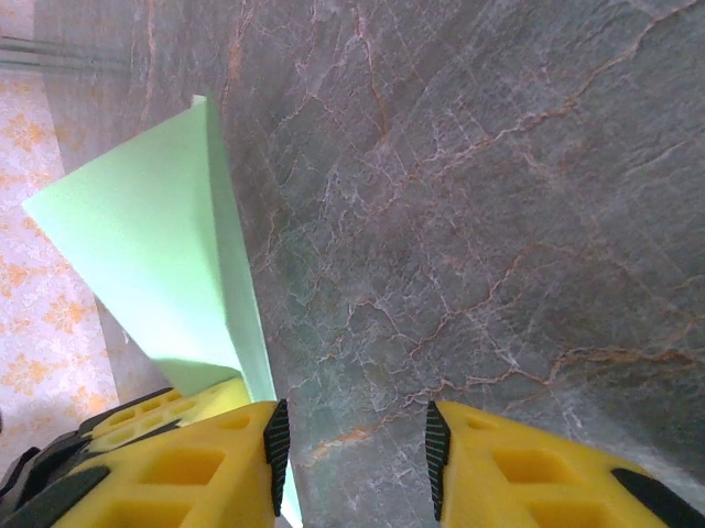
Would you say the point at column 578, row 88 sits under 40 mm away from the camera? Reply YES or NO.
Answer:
NO
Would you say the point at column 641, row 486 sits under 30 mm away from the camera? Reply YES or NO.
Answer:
NO
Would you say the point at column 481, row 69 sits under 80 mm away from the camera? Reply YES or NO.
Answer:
NO
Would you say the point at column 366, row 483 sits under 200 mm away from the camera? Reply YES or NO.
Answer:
YES
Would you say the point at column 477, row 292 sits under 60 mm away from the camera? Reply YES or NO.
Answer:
NO
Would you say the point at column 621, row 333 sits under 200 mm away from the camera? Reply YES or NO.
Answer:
YES
